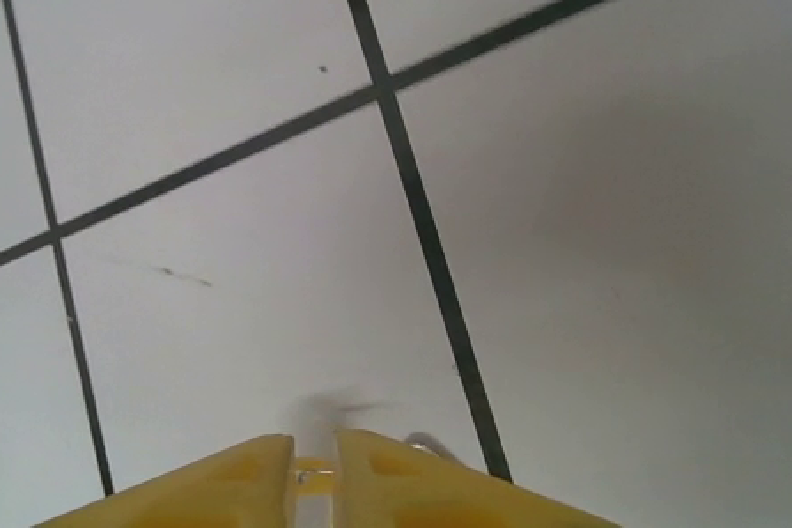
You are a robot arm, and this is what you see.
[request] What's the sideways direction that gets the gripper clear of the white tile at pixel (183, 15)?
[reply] right
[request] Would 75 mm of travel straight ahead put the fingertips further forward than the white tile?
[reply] no
